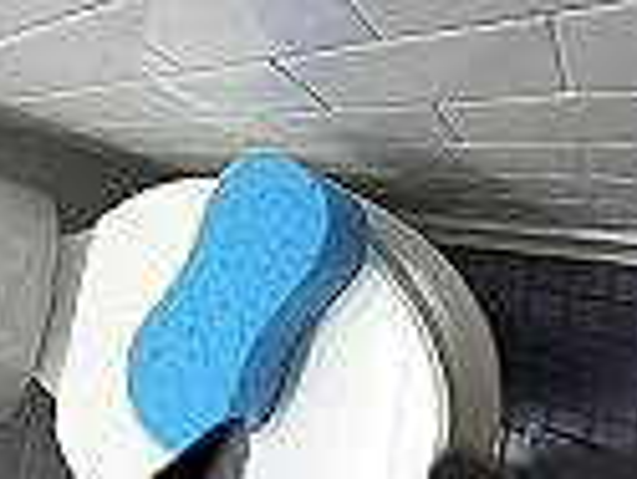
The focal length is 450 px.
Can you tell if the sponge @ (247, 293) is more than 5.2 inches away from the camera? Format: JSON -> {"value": true}
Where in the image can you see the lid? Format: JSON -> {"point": [384, 369]}
